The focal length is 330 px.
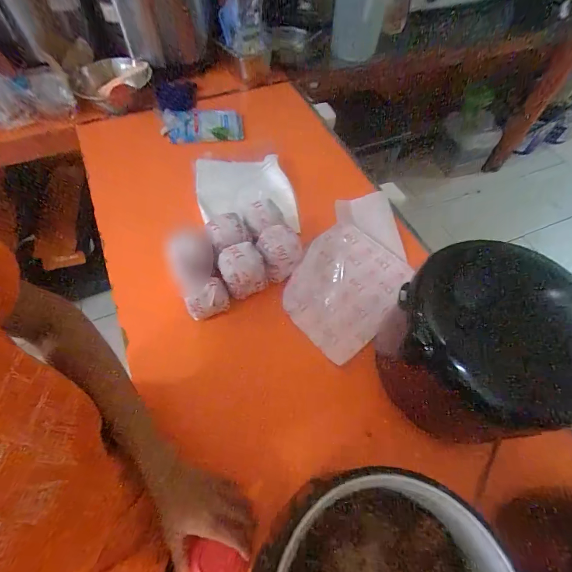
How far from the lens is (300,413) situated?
61.1cm

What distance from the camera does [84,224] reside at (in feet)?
3.20

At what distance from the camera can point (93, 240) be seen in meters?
0.99

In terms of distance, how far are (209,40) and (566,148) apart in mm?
2308

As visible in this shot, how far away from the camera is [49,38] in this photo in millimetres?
864

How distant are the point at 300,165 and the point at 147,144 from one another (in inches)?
19.39

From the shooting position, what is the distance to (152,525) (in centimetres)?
40.6

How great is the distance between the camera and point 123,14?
34.33 inches

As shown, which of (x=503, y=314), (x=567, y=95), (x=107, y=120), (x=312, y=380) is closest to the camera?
(x=503, y=314)

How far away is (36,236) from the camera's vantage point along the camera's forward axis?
3.151ft

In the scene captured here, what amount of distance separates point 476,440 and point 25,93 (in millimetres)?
1259

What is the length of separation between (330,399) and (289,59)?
31.53 inches

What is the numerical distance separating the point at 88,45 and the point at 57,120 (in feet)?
0.78

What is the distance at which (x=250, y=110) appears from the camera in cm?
102.1

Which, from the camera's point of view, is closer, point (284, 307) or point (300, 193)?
point (284, 307)

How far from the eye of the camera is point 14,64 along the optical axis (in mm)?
818

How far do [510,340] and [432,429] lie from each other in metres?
0.19

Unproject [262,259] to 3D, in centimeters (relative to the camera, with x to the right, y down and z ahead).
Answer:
(-4.6, -5.3, 64.0)

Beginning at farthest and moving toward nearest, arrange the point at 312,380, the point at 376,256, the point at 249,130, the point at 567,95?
1. the point at 567,95
2. the point at 249,130
3. the point at 376,256
4. the point at 312,380

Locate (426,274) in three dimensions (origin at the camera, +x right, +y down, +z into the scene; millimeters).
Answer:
(204, -17, 473)

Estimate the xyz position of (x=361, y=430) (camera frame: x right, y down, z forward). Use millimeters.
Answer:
(134, 256, 576)

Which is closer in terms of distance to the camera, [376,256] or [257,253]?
[257,253]

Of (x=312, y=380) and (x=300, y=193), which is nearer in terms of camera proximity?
(x=312, y=380)
